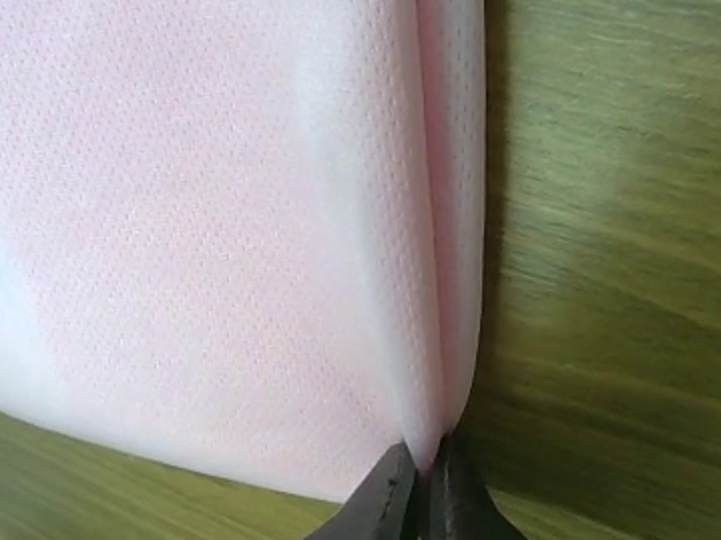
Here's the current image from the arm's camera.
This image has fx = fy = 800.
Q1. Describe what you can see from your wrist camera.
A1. A thin, folded piece of fabric with a pattern of tiny holes or dimples covers much of the view, lying over a surface with a wood-like grain. The dark tips of your gripper are at the bottom edge, right at a gathered corner of the fabric.

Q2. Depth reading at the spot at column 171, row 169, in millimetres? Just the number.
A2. 141

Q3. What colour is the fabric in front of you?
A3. The fabric is a pale pink, looking almost white in places.

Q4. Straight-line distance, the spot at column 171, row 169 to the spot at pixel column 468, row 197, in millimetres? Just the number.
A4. 54

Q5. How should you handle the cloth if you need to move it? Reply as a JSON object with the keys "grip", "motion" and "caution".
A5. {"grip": "pinch the folded corner firmly between the fingertips", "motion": "lift slowly and let the rest of the cloth hang or trail", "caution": "avoid jerking, as thin fabric can slip or snag"}

